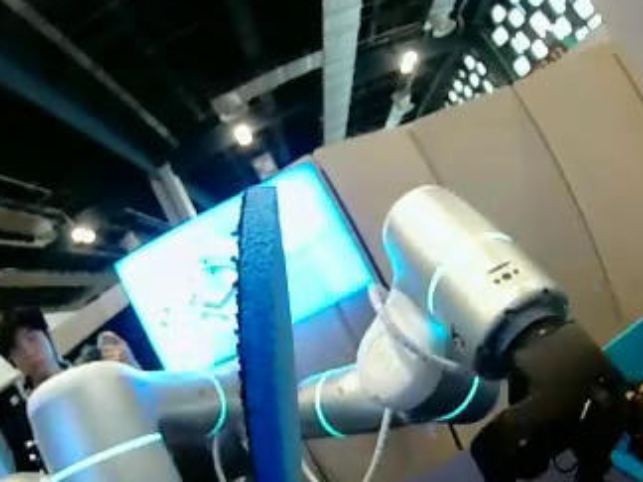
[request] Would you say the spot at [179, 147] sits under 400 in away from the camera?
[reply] yep
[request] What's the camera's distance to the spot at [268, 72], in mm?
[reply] about 5513 mm
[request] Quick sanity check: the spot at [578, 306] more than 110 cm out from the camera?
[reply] yep
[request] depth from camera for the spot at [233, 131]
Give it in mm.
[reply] about 6171 mm
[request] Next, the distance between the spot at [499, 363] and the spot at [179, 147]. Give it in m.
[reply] about 6.455 m
